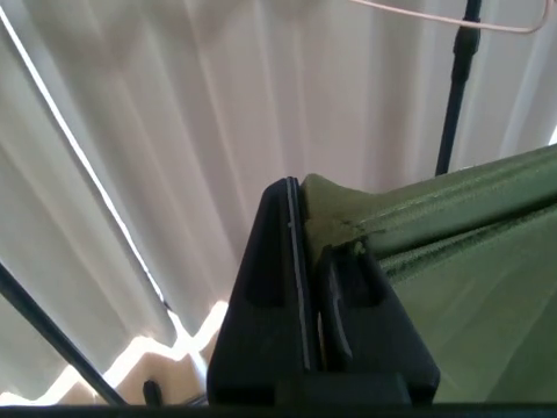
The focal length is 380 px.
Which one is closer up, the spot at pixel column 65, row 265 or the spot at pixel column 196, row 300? the spot at pixel column 65, row 265
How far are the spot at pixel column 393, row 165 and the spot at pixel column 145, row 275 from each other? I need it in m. 0.728 m
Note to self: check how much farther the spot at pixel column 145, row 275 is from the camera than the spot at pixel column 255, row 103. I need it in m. 0.168 m
